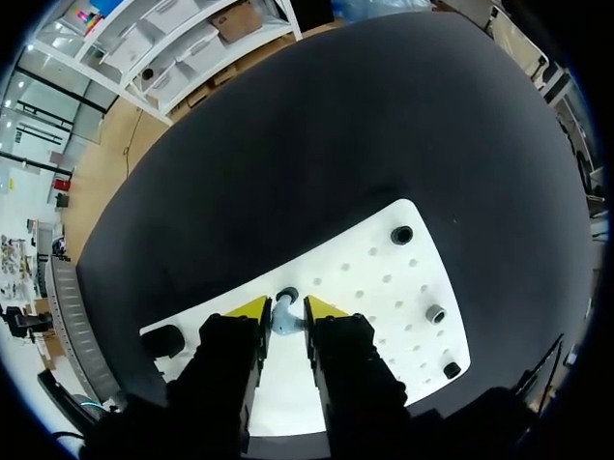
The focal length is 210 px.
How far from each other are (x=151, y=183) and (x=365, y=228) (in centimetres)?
21.7

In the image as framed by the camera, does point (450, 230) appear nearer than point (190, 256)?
Yes

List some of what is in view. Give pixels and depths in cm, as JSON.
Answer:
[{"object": "small light blue earbud", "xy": [283, 320], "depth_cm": 9.7}, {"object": "board", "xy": [385, 280], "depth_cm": 12.1}]

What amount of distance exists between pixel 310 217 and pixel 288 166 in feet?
0.14

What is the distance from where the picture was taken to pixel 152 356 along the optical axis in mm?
125

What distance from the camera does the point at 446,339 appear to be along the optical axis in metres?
0.11

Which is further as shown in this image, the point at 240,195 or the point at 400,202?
the point at 240,195

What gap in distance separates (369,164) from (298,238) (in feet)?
0.24

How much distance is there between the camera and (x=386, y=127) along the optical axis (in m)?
0.13

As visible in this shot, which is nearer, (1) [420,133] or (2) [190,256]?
(1) [420,133]

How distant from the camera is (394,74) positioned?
5.31 inches

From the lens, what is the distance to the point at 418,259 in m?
0.12

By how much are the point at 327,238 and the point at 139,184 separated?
22.1cm

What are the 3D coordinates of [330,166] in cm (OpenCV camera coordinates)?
(1.7, -4.5, 13.9)

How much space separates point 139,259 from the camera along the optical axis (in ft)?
0.55

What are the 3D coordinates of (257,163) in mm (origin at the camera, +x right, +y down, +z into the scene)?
(-38, -51, 149)

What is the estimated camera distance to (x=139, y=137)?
4.046ft

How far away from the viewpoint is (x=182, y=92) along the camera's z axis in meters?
0.95
